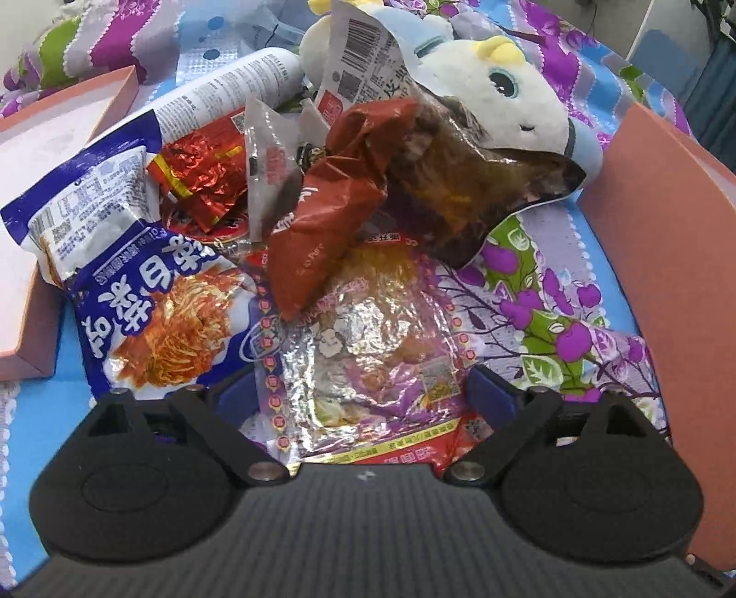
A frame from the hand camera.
<question>What is the camera-relative position of the blue snack packet, in inches, with the axes x right, y down, z forward?</question>
<answer>(-3.7, 0.5, 5.6)</answer>
<question>Locate the barcode label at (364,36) in 3D relative to the camera. Output x, y, z in inches, where the axes are x right, y down, z forward.</question>
<answer>(-0.1, -6.0, 6.5)</answer>
<question>How many inches is the red foil snack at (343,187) from the camera along each axis? The axes are x right, y down, z forward; give signed x, y, z.</question>
<answer>(-0.4, -1.8, 6.1)</answer>
